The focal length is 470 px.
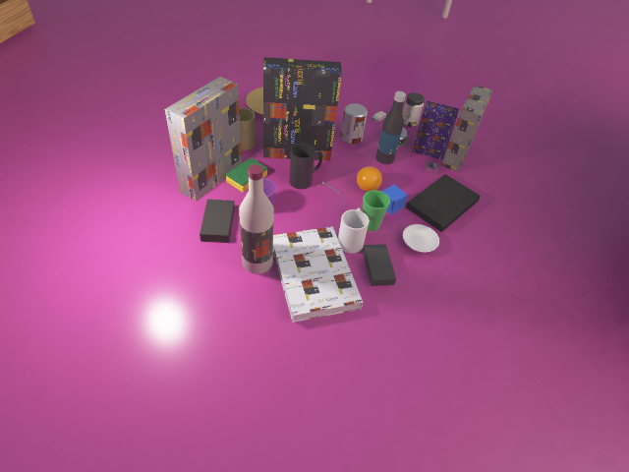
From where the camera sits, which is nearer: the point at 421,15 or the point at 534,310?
the point at 534,310

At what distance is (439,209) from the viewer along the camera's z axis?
1314mm

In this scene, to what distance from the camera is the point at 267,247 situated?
1.087 meters

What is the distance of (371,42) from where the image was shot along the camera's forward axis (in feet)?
6.636

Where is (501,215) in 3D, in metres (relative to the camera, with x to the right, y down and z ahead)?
(0.544, -0.059, 1.353)

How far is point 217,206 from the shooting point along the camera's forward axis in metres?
1.245

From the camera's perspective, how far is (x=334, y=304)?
1.068 metres

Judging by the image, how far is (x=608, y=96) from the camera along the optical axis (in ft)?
6.134

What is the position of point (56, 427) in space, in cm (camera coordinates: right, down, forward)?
(-48.2, 35.8, 87.0)

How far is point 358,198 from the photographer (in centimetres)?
135.5

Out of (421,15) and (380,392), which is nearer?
(380,392)

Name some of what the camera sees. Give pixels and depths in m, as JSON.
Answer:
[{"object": "mug", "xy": [353, 236], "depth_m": 1.164}, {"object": "box", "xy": [205, 137], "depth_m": 1.197}]

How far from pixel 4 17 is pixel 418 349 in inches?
74.44

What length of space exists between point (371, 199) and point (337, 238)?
0.491 ft

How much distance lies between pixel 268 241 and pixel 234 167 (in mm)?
397

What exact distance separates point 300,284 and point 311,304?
0.195 feet

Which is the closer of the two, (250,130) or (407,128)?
(250,130)

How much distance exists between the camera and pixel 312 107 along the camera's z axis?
51.73 inches
